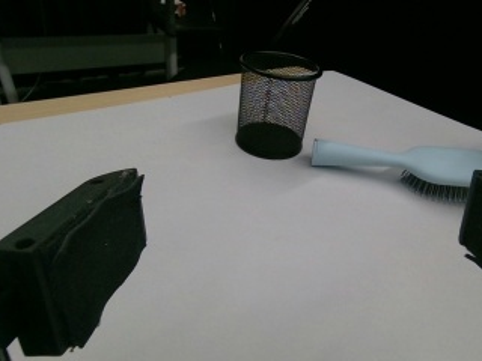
Question: Edge to edge, how wide is the cup (inches)? Tell me briefly.
Answer: The cup: about 3.0 in.

Question: how long the cup is (inches)? Tell me briefly.
Answer: Roughly 4.9 in.

